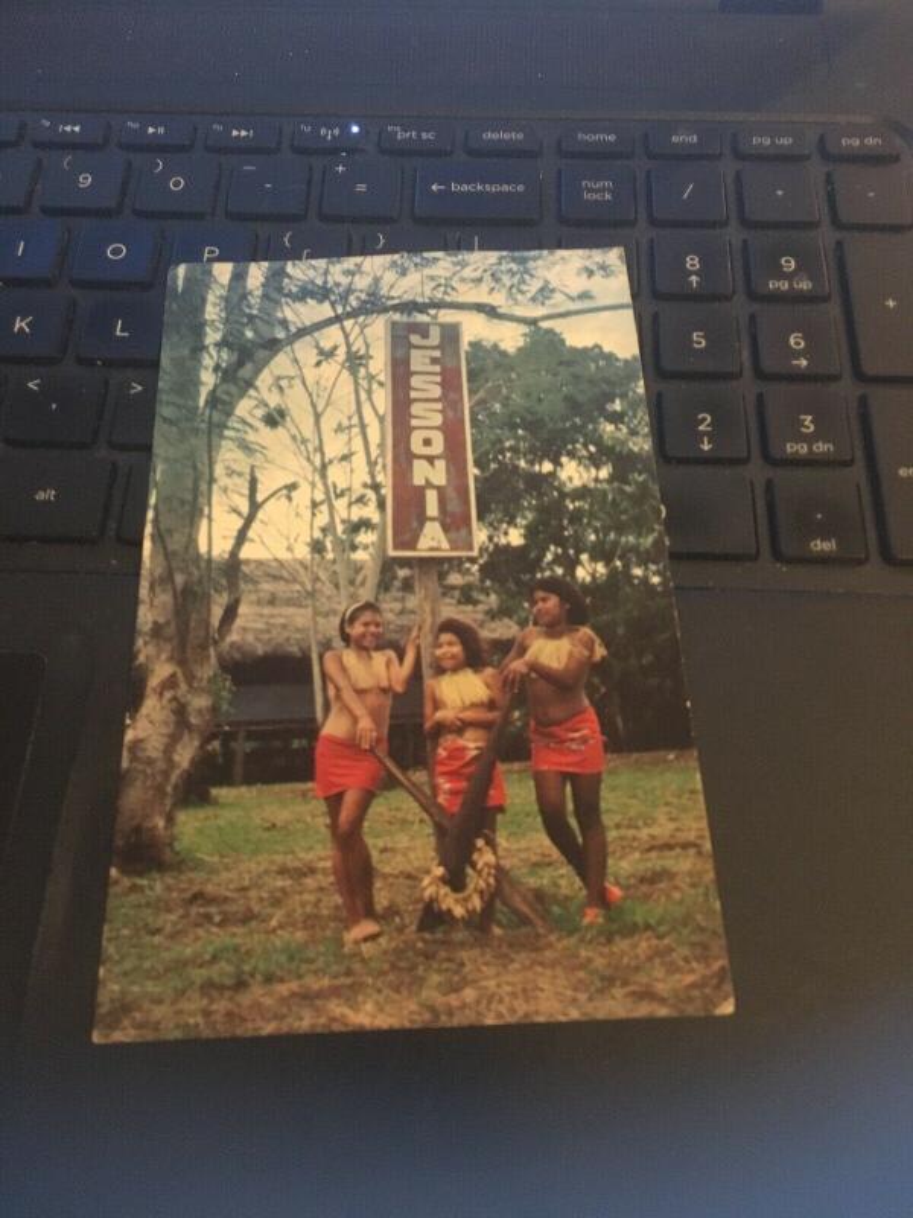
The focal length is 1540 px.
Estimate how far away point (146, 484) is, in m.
0.28
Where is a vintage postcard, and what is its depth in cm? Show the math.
Pixel: (407, 664)
Edge pixels: (407, 256), (407, 1023)
Size in the image = 1023 - 256 = 767 px
Physical size ≈ 13.1 cm
Depth = focal length · physical size / size in the image = 1540 · 13.1 / 767 = 26.3 cm
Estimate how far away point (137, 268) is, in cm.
29.5
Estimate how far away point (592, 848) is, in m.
0.25
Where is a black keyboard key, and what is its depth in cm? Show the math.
Pixel: (478, 192)
Edge pixels: (416, 192), (540, 194)
Size in the image = √((540 - 416)² + (194 - 192)²) = 124 px
Physical size ≈ 2.5 cm
Depth = focal length · physical size / size in the image = 1540 · 2.5 / 124 = 31.0 cm
